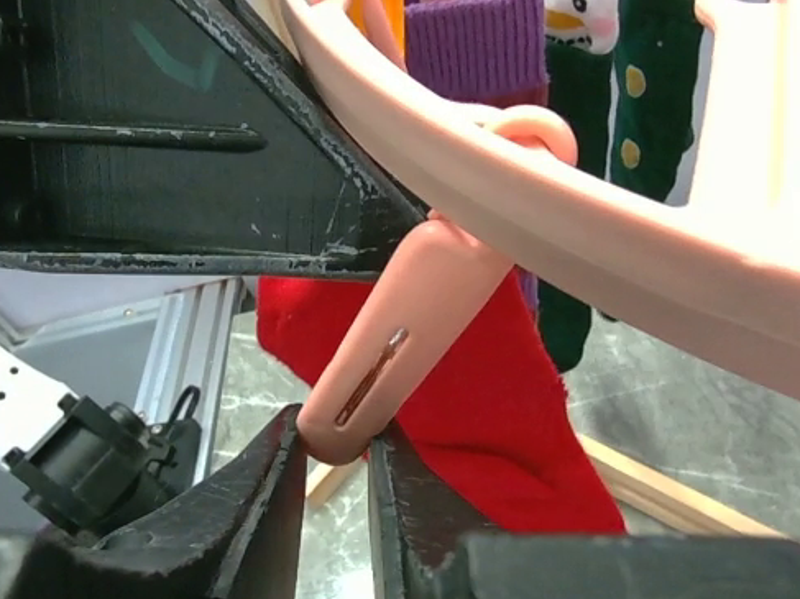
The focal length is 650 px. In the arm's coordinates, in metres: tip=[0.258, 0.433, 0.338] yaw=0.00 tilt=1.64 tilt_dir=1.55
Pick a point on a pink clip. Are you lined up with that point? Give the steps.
Pink clip: at (388, 353)
Spot straight below the gripper: (336, 421)
Error right in the picture ≈ 0.020 m
Error up in the picture ≈ -0.014 m (measured in the arm's xy plane; from this camera angle, the point appears above the landing spot)
Picture right, in the arm's axes = (cos(yaw), sin(yaw)) = (cos(0.00), sin(0.00)) = (1.000, 0.000)
Picture up, in the arm's axes = (-sin(yaw), cos(yaw)) = (0.000, 1.000)
Move = error right · picture right + error up · picture up = 0.020 · (1.000, 0.000) + (-0.014) · (0.000, 1.000) = (0.020, -0.014) m
Target = tip + move = (0.258, 0.433) + (0.020, -0.014) = (0.278, 0.419) m
Length of the move = √(0.020² + (-0.014)²) = 0.024 m
Lined up (within 0.02 m)? 0.024 ≥ 0.02, so no
